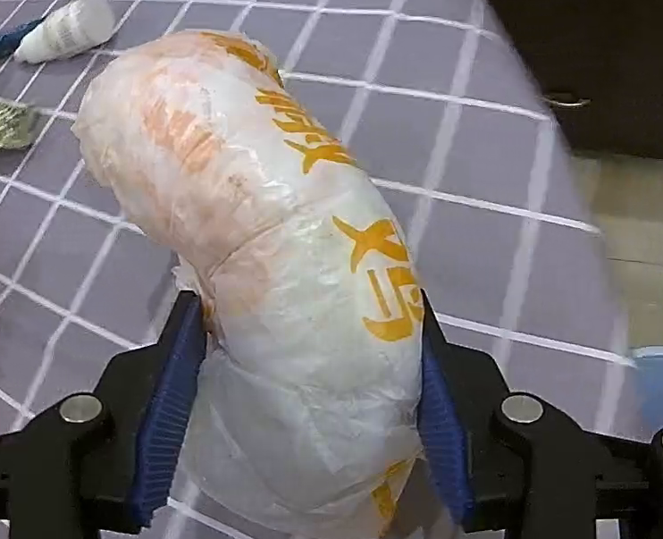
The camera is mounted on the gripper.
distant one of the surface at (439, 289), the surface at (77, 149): the surface at (77, 149)
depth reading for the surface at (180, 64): 11.0cm
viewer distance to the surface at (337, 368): 9.8cm
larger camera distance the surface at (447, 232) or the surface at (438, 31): the surface at (438, 31)
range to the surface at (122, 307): 17.3cm
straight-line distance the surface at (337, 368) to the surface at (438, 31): 15.2cm
